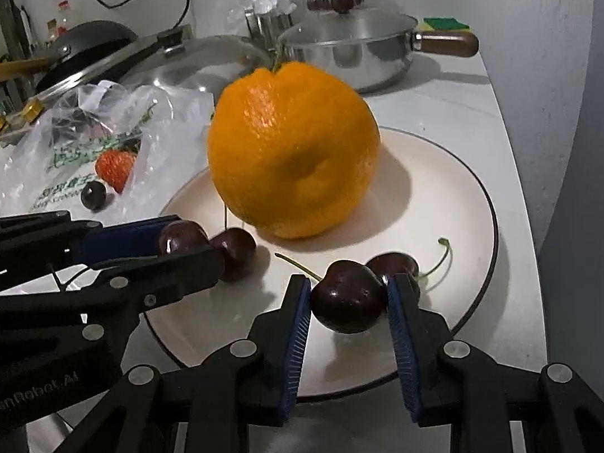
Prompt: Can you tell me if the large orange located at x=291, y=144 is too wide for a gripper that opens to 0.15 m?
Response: no

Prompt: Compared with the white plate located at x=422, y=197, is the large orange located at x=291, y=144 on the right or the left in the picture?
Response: left

